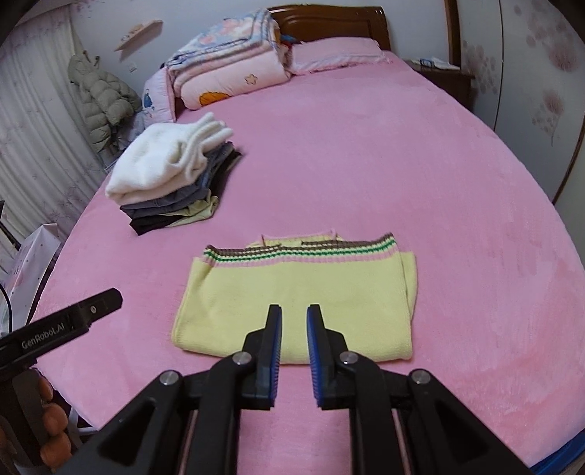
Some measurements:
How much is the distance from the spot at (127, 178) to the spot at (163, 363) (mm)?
401mm.
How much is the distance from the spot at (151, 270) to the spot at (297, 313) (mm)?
332mm.
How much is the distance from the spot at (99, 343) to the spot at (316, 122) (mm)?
816mm.
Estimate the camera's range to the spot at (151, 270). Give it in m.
0.434m.
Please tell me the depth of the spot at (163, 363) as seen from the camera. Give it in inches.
11.4in.
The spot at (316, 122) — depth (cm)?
67.6cm.
